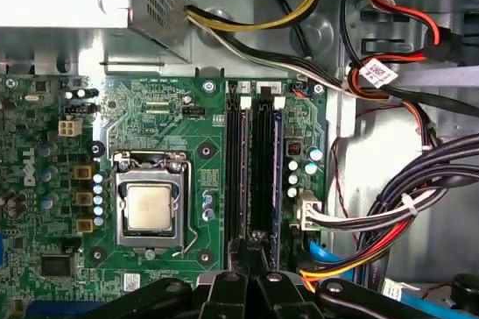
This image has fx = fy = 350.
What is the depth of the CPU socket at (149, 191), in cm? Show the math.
Actual size ≈ 6.6 cm
Edge pixels: (148, 248), (151, 151)
Size in the image = √((151 − 148)² + (248 − 151)²) = 97 px
Depth = focal length × actual size / size in the image = 350 × 6.6 / 97 = 23.8 cm
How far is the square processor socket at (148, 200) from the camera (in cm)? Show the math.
Actual size ≈ 3.3 cm
Edge pixels: (148, 183), (148, 230)
Size in the image = 230 − 183 = 47 px
Depth = focal length × actual size / size in the image = 350 × 3.3 / 47 = 24.6 cm
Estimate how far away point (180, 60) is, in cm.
21.1
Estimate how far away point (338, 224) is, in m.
0.198
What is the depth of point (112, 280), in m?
0.245
